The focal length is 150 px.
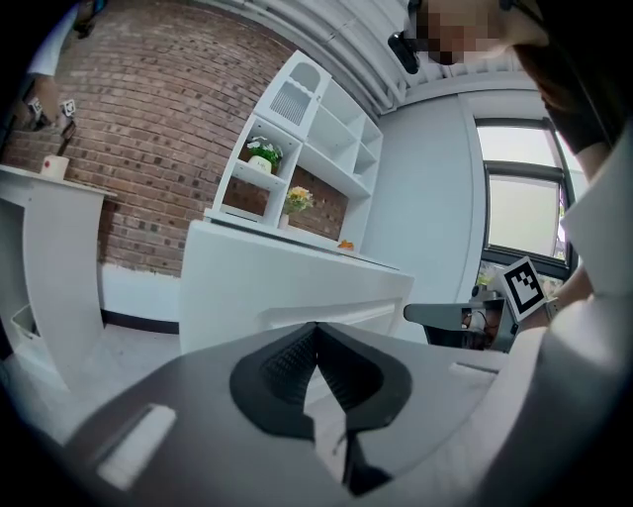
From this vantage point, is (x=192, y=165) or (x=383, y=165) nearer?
(x=192, y=165)

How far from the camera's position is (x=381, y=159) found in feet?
4.877

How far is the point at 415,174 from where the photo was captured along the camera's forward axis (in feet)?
3.901

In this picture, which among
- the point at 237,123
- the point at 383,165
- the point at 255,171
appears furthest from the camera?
the point at 383,165

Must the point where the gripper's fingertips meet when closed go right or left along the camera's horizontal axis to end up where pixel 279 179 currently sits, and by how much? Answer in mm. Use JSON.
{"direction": "left", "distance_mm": 184}

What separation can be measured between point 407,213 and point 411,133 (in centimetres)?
100.4

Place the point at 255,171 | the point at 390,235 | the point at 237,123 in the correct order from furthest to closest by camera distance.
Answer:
the point at 390,235 → the point at 237,123 → the point at 255,171

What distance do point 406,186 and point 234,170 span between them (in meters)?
1.435

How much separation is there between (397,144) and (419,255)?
1289 mm

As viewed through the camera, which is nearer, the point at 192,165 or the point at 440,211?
the point at 192,165

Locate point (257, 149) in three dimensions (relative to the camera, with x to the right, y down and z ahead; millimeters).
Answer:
(-277, -484, 598)

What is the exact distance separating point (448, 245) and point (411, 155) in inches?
38.57

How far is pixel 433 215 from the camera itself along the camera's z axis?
1.046 metres

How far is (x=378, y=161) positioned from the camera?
3.737ft

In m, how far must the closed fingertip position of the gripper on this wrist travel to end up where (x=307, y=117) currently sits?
0.959

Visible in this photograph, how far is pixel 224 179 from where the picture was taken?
0.517m

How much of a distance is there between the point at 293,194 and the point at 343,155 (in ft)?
1.946

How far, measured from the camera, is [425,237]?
1.078 metres

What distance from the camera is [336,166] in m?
0.866

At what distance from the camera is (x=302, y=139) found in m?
0.671

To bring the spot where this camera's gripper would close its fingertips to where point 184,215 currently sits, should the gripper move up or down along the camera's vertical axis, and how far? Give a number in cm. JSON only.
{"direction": "up", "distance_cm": 25.4}

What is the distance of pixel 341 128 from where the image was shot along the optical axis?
85.8 centimetres

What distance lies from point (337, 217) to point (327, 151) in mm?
591

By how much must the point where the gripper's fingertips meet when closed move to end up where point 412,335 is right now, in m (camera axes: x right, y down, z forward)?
(0.716, 0.575, 0.808)

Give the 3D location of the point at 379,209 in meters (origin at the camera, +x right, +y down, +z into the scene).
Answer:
(0.645, -0.430, 1.432)

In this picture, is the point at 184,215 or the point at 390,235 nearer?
the point at 184,215

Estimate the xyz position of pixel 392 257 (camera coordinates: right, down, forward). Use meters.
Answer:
(0.688, 0.060, 1.267)
